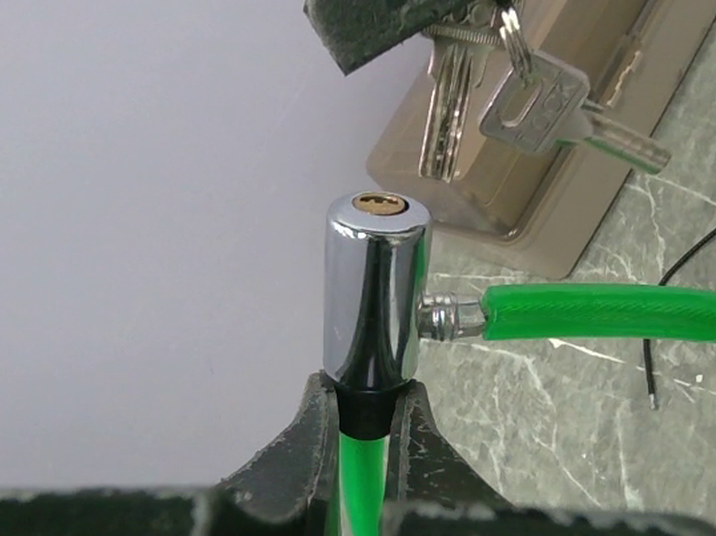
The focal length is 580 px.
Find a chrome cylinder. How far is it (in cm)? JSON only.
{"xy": [378, 222], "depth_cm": 11.0}
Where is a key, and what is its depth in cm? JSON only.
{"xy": [543, 113], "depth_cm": 11.1}
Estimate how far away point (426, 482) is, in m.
0.081
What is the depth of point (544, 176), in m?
0.609
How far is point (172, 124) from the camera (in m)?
0.642
